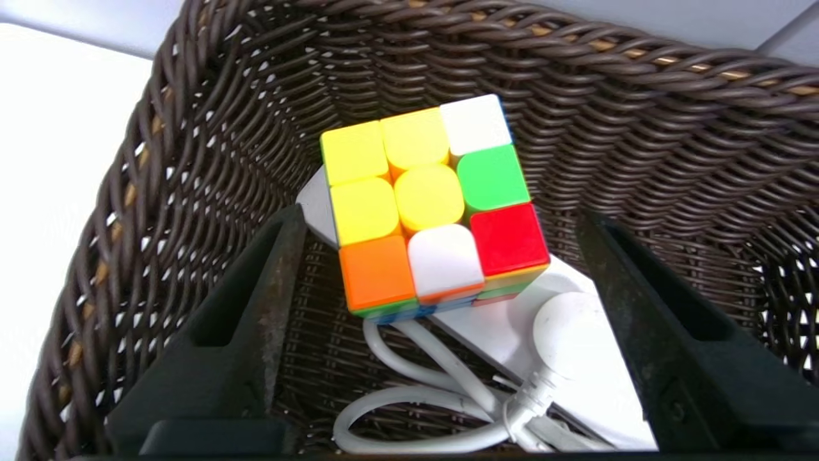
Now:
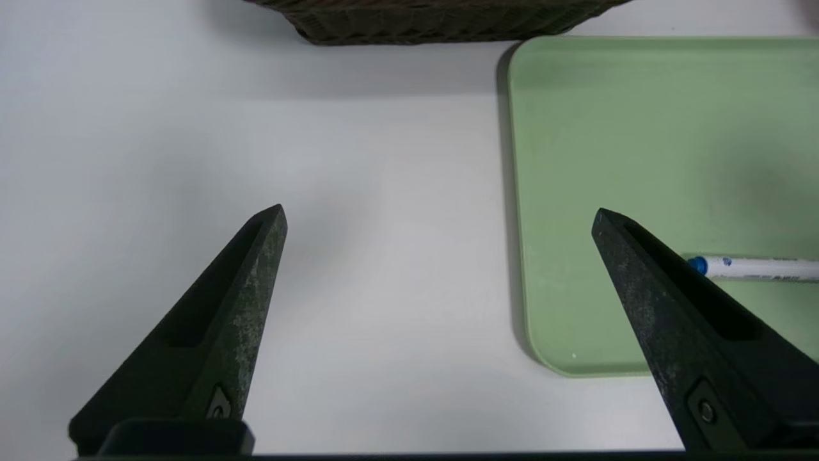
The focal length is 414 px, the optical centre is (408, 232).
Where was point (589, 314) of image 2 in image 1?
out of view
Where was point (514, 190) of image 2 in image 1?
out of view
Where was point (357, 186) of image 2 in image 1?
out of view
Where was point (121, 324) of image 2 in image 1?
out of view
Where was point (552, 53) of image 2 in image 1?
out of view
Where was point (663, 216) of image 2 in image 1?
out of view
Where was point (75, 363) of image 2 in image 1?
out of view
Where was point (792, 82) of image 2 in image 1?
out of view
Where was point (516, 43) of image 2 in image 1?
out of view
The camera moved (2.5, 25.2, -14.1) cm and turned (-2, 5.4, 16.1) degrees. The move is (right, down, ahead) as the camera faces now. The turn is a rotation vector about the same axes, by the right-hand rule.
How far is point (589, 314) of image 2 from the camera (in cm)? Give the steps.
In image 1: out of view, so can't triangulate
Depth ≈ 30.4 cm
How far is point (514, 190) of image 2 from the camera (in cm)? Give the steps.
In image 1: out of view, so can't triangulate
Depth ≈ 32.5 cm
